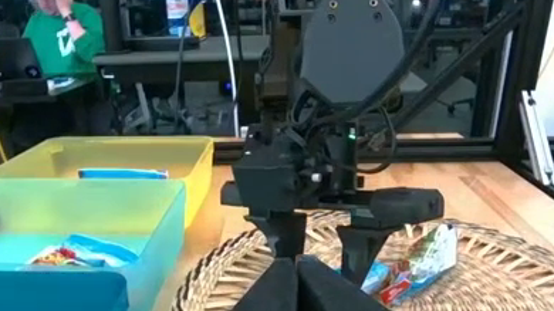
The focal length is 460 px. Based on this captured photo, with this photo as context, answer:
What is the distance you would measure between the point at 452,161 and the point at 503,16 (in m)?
0.227

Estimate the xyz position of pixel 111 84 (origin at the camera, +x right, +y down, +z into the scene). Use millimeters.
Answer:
(-403, -171, 1108)

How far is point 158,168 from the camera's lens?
2.305 ft

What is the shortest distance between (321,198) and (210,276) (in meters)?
0.148

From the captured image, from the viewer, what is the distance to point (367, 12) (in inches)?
11.95

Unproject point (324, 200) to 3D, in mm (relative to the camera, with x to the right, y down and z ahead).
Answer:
(34, 34, 338)

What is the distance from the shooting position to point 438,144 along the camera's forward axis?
0.812 metres

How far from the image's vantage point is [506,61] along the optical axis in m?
0.768

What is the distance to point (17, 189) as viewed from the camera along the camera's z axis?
0.510m

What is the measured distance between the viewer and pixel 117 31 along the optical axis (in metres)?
1.136

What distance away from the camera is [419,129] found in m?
0.878

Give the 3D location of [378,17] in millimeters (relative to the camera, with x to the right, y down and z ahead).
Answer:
(63, -86, 302)

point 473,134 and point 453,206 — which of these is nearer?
point 453,206

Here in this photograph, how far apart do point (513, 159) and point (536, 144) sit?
61 mm

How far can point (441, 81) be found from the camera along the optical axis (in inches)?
29.39

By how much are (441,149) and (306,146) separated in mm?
528

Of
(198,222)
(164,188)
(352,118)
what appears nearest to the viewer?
(352,118)

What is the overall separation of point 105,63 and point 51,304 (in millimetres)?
844

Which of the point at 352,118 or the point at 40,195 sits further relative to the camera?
the point at 40,195

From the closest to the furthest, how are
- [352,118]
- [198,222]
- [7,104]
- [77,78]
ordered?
[352,118] → [198,222] → [7,104] → [77,78]

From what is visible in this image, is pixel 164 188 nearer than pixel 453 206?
Yes

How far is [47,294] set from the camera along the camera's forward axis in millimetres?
324

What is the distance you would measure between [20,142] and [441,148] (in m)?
1.898
